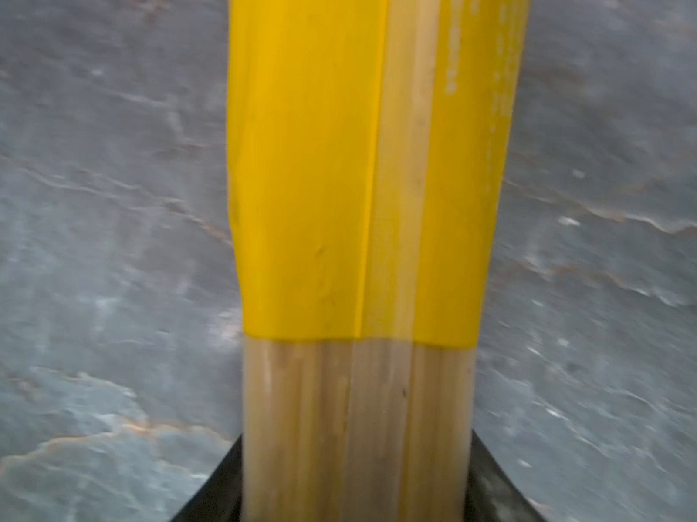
distance camera to the grey floor located at (74, 226): 9.8 centimetres
farther from viewpoint the spot at (436, 396) vs the spot at (86, 426): the spot at (86, 426)
the spot at (212, 113) camera depth: 9.4 centimetres
